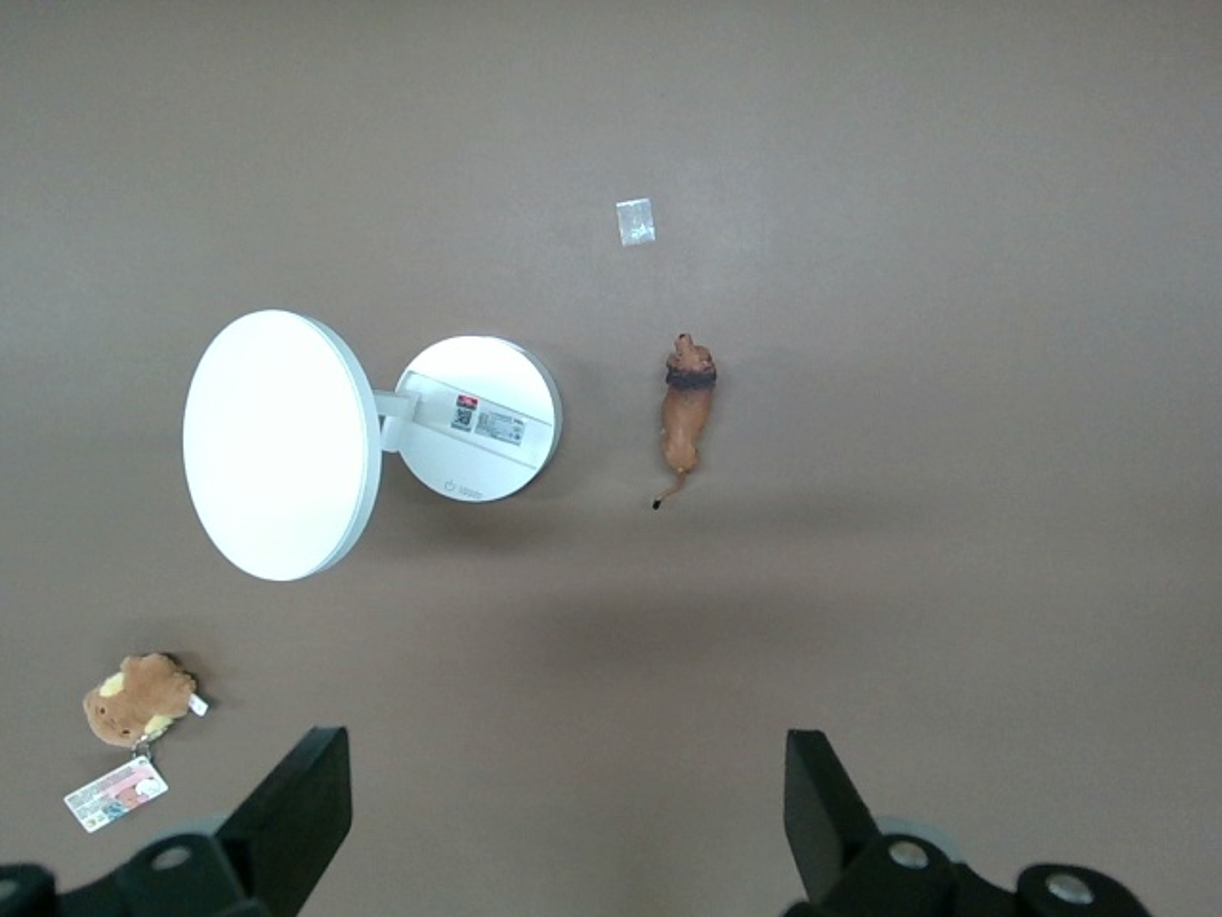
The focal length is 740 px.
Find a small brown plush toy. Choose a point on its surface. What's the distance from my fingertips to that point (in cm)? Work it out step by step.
Where the fingertips would meet: at (570, 746), depth ~ 16.4 cm
Small brown plush toy: at (138, 702), depth ~ 57.8 cm
Forward = object depth - fingertip depth = 57.8 - 16.4 = 41.4 cm
Right of the fingertips ~ -36.7 cm
Down from the fingertips ~ 12.3 cm
Straight-line distance = sqrt(forward**2 + right**2 + down**2) = sqrt(41.4**2 + (-36.7)**2 + 12.3**2) = 56.7 cm
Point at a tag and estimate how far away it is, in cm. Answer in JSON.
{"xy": [134, 784], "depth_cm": 62.1}
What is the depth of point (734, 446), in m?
0.545
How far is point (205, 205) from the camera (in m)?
0.544
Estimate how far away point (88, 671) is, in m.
0.611
